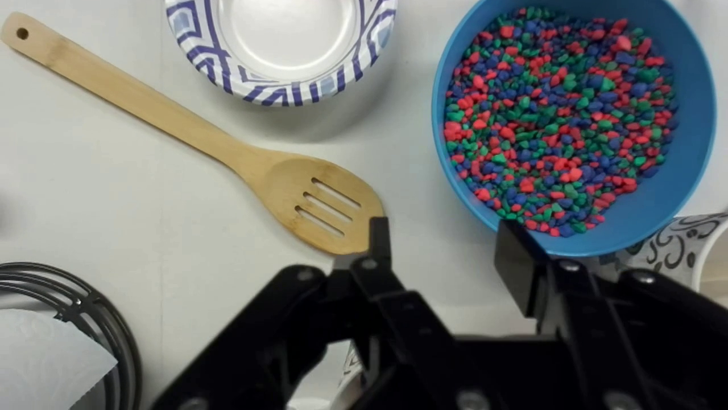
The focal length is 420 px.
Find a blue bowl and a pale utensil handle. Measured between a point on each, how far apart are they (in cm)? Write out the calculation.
Blue bowl: pixel (643, 209), depth ≈ 26.8 cm
Pale utensil handle: pixel (29, 36), depth ≈ 28.8 cm
Gap across the image ≈ 42.8 cm
Depth gap = 28.8 - 26.8 = 2.0 cm
Distance = √(gap across the image² + depth gap²) = √(42.8² + 2.0²) = 42.8 cm
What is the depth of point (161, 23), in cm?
29.8
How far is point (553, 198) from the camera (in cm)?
27.3
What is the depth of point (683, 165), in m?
0.264
